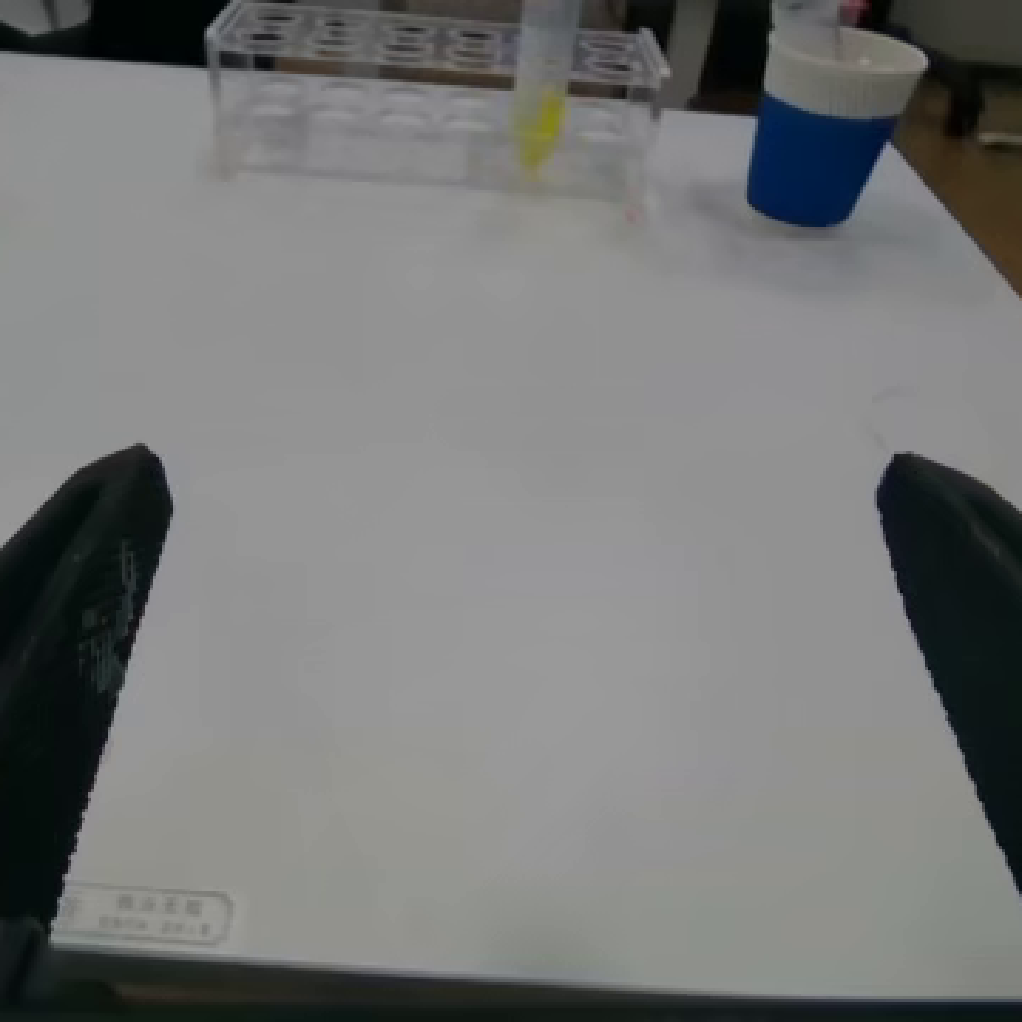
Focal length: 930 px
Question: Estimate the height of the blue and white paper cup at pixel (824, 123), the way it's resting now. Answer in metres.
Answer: 0.093 metres

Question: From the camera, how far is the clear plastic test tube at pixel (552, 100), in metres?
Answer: 0.491 metres

